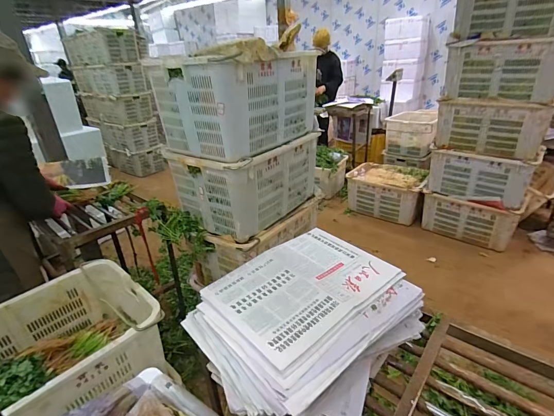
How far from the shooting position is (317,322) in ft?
2.00

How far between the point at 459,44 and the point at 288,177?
1732 millimetres

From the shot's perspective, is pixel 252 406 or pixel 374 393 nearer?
pixel 252 406

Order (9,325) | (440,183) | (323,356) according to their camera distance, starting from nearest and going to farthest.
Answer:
(323,356) → (9,325) → (440,183)

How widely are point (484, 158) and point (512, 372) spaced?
211.0 cm

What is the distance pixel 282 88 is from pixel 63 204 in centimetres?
113.9

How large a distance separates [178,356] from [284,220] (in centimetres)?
90.9

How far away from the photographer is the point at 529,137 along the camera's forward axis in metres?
2.14

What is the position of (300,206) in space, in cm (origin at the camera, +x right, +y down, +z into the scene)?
(12.1, -0.7, 162.4)

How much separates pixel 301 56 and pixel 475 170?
181.9 centimetres

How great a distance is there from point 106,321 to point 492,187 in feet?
8.68

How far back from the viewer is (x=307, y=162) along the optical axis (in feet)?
5.17

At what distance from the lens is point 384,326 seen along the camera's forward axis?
62.8 cm

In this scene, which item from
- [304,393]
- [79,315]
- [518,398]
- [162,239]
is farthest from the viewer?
[162,239]

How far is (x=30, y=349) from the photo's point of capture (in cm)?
97.2

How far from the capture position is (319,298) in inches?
26.01

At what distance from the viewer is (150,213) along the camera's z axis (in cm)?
145.9

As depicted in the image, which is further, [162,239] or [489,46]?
[489,46]

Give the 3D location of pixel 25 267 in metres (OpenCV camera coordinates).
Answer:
(-0.882, 0.210, 1.101)

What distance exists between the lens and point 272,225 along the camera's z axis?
4.715ft

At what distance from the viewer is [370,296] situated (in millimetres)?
676

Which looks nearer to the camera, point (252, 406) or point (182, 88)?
point (252, 406)

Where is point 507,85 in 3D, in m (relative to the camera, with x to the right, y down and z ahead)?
(1.544, -0.817, 2.100)
